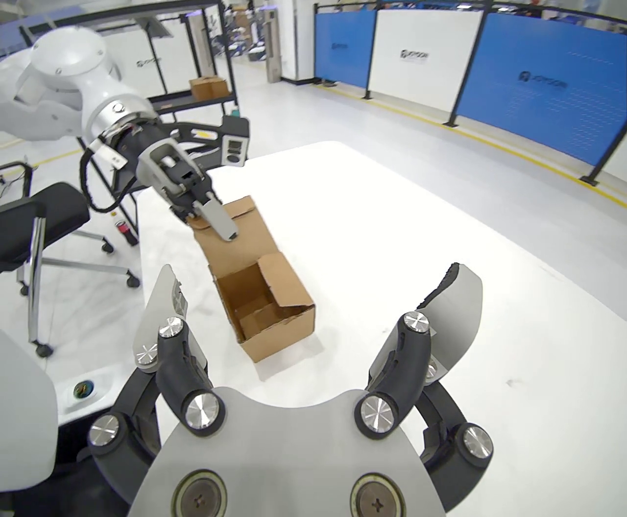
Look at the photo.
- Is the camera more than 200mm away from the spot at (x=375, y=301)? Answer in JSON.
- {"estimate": true}
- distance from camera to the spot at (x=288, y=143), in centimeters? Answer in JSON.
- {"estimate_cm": 228.7}
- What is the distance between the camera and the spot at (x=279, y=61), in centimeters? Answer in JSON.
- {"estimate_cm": 392.8}
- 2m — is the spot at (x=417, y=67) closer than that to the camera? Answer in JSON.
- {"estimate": false}
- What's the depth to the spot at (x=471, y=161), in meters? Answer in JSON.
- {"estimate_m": 1.858}
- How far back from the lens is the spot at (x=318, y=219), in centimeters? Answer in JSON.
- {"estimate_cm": 46.9}
